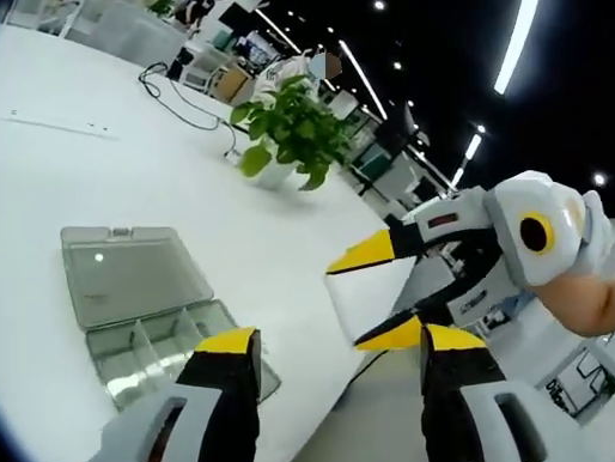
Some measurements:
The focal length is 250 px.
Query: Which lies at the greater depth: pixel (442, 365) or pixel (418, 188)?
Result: Pixel (418, 188)
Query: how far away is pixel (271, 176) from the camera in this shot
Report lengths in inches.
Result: Roughly 26.3in
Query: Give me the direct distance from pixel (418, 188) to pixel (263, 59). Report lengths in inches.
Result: Roughly 170.0in
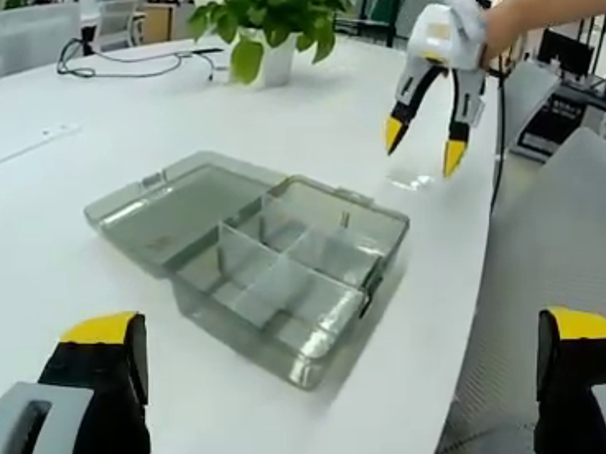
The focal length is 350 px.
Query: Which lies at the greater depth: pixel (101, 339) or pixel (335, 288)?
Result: Pixel (335, 288)
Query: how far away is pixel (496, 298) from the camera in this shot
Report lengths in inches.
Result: Roughly 10.5in
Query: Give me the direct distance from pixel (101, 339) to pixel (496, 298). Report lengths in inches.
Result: Roughly 11.5in
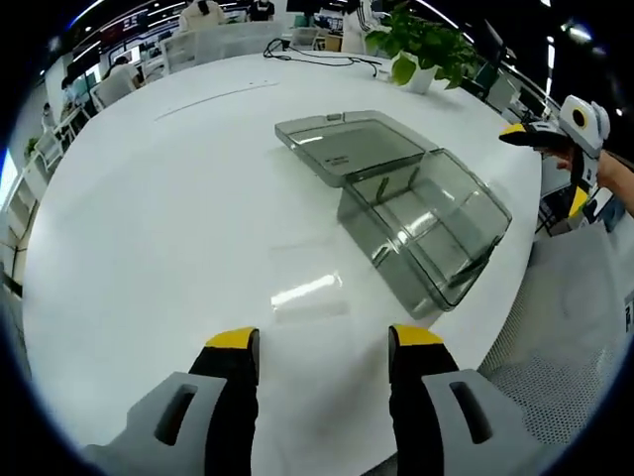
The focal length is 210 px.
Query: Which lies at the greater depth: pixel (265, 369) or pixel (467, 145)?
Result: Pixel (467, 145)
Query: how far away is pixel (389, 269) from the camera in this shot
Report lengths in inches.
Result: Roughly 5.5in
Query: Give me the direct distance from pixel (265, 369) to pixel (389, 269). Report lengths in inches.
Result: Roughly 4.3in
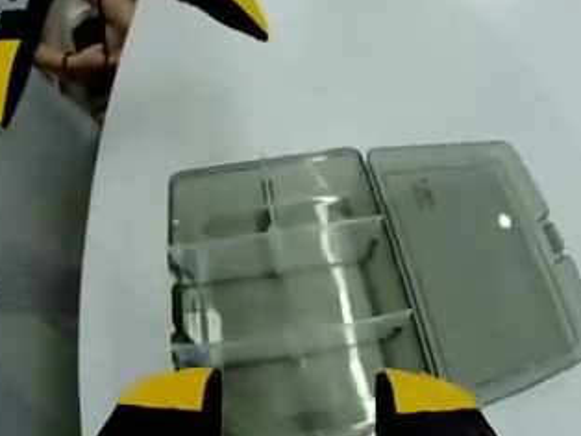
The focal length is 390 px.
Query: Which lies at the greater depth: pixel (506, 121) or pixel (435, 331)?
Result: Pixel (506, 121)
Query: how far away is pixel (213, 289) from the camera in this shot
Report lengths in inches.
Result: Roughly 9.1in
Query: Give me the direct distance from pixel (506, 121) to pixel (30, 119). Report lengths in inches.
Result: Roughly 15.7in
